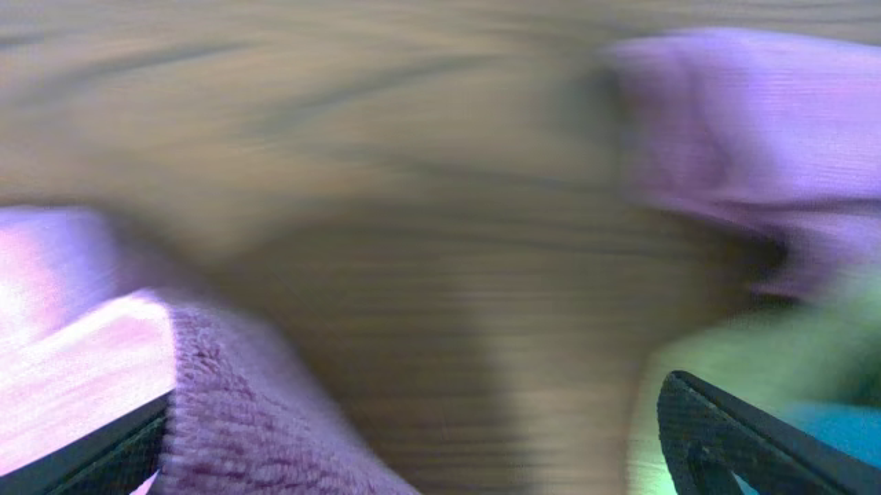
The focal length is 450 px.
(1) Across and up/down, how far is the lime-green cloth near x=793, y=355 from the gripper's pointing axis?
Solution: right 5.1 inches / down 1.2 inches
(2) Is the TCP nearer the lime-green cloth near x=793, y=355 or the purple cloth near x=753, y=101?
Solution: lime-green cloth
